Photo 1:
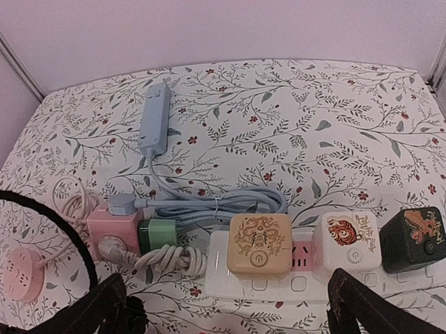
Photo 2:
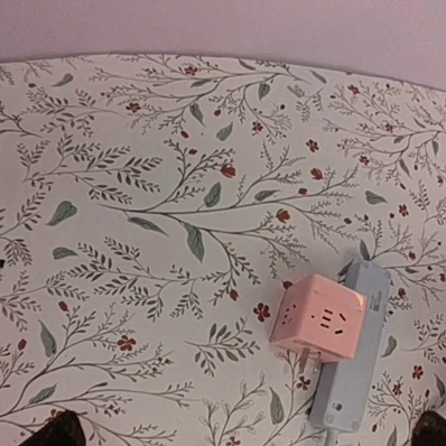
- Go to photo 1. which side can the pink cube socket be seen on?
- left
